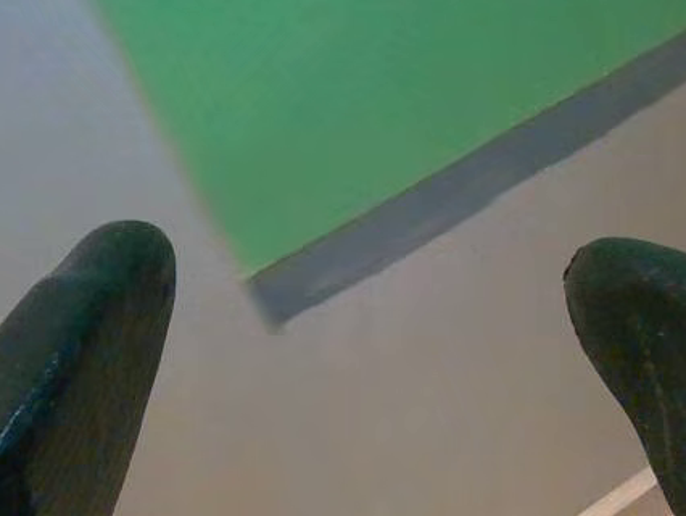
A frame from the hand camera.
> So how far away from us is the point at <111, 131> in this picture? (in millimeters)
Close to 298 mm.
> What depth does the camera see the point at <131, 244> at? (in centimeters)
Around 9.0 cm.
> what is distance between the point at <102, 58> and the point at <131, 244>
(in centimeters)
approx 22.3 cm
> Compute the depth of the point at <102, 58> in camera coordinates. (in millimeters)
Maybe 281 mm.
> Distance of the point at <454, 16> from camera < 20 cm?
No.
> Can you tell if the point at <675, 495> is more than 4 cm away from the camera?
Yes.
